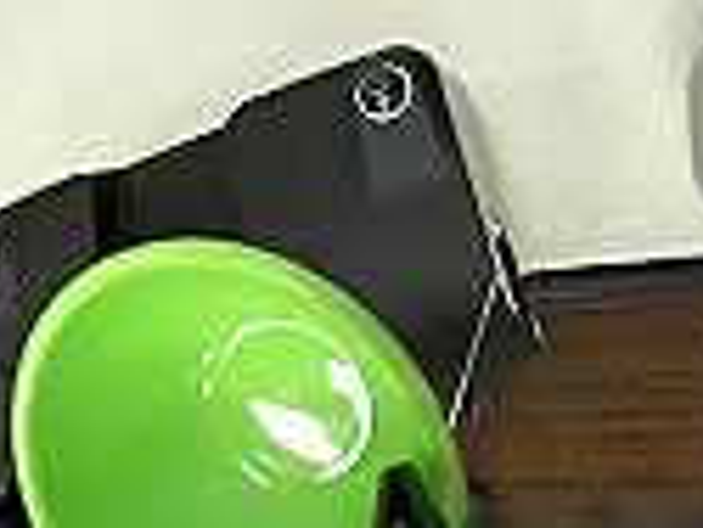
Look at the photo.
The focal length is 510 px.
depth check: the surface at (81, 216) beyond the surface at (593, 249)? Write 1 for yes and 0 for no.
0
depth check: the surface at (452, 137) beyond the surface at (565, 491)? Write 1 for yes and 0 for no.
0
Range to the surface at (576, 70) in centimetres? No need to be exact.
69 cm.
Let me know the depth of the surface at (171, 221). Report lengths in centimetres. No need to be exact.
60 cm.
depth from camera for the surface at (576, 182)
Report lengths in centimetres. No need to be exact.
69 cm.
